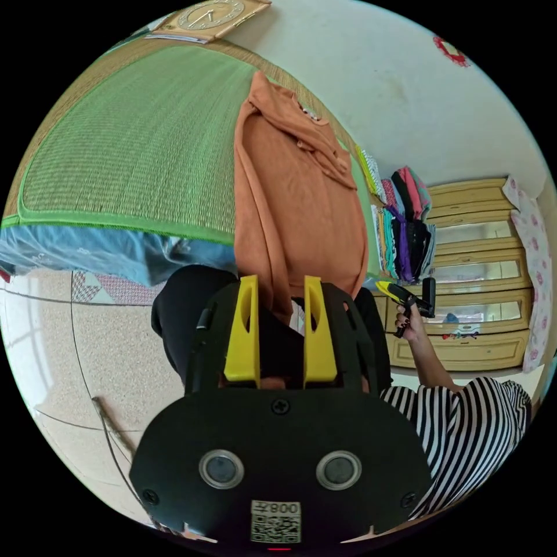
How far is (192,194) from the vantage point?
193 mm

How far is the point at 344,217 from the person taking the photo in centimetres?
50.4

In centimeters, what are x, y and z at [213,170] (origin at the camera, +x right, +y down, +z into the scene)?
(-11.3, -18.8, 21.5)

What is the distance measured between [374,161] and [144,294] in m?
1.807

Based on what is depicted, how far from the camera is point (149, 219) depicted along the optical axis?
6.12 inches

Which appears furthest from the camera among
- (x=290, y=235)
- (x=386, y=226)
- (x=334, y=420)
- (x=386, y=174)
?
(x=386, y=174)

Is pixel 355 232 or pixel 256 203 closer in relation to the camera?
pixel 256 203

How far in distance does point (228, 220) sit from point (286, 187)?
0.185m

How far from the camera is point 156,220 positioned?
0.530ft

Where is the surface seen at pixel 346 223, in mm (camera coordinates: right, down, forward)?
(216, -205, 502)

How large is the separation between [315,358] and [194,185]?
0.265 m

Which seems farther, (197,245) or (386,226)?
(386,226)

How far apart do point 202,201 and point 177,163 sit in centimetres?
8.3

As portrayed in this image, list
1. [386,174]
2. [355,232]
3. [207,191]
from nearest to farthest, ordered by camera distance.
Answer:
[207,191] → [355,232] → [386,174]

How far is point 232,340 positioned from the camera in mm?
74

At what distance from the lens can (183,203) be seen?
0.184 meters

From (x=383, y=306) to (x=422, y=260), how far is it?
2.460ft

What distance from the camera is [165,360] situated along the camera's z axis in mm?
630

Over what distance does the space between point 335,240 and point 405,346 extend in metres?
1.617

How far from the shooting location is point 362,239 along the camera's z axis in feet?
1.854

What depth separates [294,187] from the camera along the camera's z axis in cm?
35.1

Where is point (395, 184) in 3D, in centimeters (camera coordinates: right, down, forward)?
(102.1, -90.1, 108.2)

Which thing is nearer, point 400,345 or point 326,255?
point 326,255
